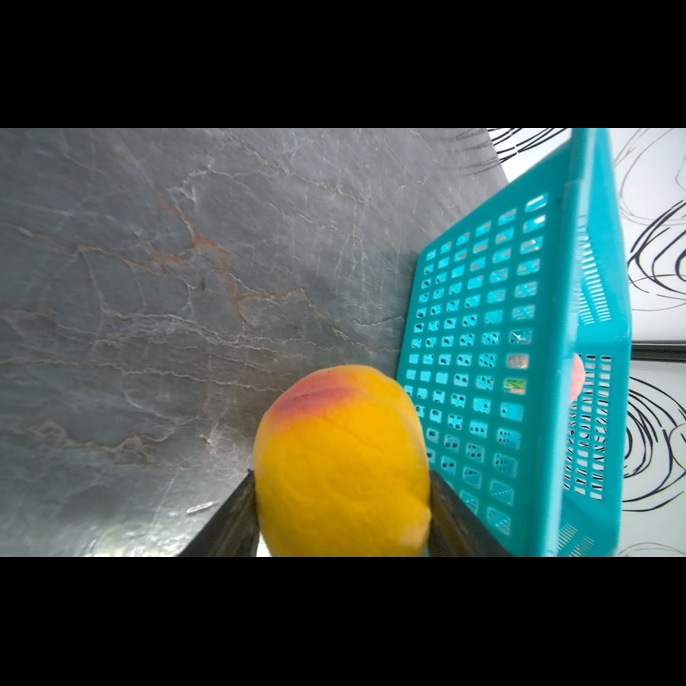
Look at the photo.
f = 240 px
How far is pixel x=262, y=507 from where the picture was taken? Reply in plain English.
Approximately 7.7 cm.
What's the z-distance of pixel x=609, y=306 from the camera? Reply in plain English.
I'd say 25.9 cm.
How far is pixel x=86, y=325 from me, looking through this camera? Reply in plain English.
The camera is 8.6 cm from pixel x=86, y=325.
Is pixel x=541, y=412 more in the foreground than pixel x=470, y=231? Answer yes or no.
Yes.
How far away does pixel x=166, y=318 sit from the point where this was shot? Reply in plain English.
10.0 cm.
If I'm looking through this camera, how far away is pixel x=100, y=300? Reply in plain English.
That's 8.8 cm.
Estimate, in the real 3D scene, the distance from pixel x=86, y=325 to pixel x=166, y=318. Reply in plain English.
That's roughly 2.4 cm.
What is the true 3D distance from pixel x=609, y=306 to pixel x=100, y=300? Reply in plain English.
41.7 cm or so.
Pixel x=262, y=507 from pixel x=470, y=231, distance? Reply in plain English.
Close to 16.7 cm.
